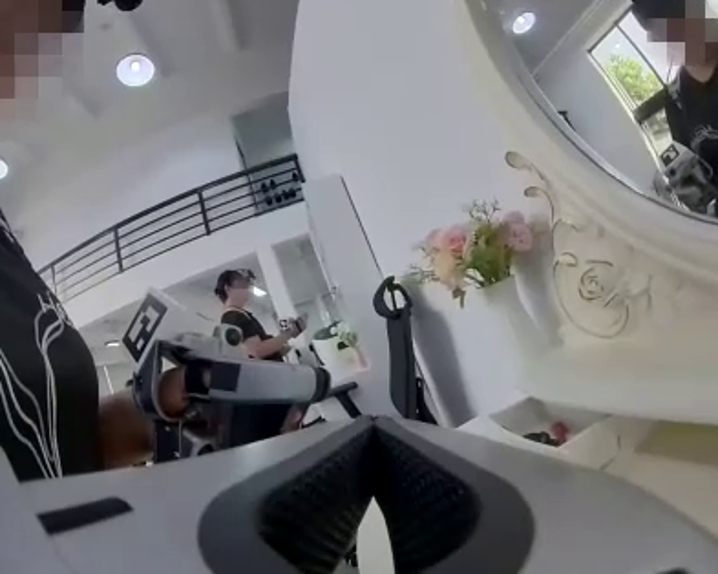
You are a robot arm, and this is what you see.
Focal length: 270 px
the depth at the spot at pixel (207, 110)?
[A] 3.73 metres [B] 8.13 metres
A
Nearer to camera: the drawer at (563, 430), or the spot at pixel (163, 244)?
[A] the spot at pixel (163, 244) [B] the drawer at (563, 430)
B
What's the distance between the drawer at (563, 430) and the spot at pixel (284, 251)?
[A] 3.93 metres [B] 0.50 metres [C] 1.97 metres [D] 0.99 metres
A
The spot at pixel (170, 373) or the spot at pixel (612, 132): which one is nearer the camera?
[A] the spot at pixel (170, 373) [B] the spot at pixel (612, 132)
A
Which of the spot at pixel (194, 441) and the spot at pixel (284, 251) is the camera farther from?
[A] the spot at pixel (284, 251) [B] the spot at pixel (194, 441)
A
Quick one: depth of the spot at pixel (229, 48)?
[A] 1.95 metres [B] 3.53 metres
B
